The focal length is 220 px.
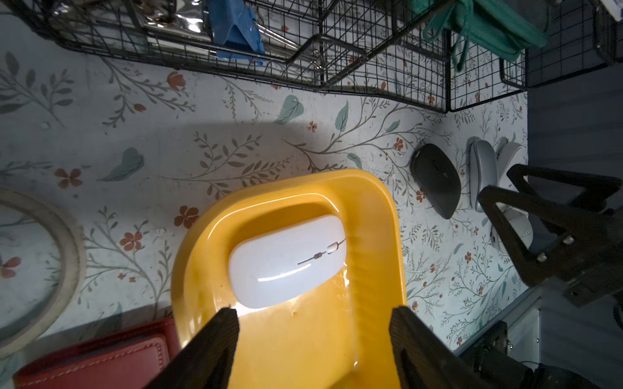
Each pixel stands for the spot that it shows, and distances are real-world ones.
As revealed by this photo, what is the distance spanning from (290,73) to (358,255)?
0.175 metres

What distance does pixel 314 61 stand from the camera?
204 millimetres

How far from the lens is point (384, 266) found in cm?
19.6

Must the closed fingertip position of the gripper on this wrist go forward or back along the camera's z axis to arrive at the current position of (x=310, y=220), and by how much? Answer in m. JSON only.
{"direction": "forward", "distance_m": 0.091}

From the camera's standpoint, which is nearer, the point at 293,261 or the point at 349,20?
the point at 293,261

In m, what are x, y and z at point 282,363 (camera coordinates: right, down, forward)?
(-0.026, 0.146, 0.200)

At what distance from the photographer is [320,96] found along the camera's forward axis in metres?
0.215

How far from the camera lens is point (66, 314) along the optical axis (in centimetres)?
13.4

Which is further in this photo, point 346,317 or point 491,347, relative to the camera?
point 491,347

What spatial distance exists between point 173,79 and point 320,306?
0.221 m

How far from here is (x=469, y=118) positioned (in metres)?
0.350

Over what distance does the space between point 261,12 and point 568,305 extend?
0.796 m

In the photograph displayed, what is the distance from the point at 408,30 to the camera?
0.422ft

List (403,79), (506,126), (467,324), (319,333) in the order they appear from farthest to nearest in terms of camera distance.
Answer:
(506,126), (467,324), (403,79), (319,333)

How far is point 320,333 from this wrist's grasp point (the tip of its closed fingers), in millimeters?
148

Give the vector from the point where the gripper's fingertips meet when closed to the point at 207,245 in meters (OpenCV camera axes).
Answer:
(-0.078, -0.014, 0.069)

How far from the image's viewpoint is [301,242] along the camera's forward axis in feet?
0.586

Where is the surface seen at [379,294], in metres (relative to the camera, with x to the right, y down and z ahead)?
(0.066, 0.090, 0.208)

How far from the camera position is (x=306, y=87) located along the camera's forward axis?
0.658ft

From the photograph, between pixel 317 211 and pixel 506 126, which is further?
pixel 506 126

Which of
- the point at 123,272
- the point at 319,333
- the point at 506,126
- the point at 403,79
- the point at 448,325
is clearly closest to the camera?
the point at 123,272

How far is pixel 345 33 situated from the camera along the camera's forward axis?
22.3 centimetres

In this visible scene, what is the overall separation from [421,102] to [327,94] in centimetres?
14.8

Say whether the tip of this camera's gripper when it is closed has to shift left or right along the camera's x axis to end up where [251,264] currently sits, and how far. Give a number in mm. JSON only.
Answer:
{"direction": "left", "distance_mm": 45}

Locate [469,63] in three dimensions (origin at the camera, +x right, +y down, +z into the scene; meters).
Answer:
(0.249, -0.192, 0.343)

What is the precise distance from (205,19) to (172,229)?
0.457 ft

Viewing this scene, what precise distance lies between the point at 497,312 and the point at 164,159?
580mm
